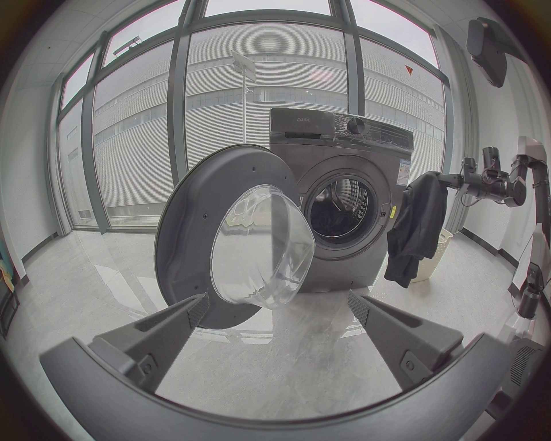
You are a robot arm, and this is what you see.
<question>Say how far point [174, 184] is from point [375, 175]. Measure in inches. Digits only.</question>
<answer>55.5</answer>
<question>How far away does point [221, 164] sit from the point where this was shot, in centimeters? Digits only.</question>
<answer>21.3</answer>
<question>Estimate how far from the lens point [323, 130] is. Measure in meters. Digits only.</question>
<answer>0.429</answer>
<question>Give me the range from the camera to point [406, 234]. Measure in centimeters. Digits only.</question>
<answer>31.1</answer>
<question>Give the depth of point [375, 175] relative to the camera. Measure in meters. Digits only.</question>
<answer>0.499</answer>
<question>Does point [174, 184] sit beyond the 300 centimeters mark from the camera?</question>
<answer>No</answer>
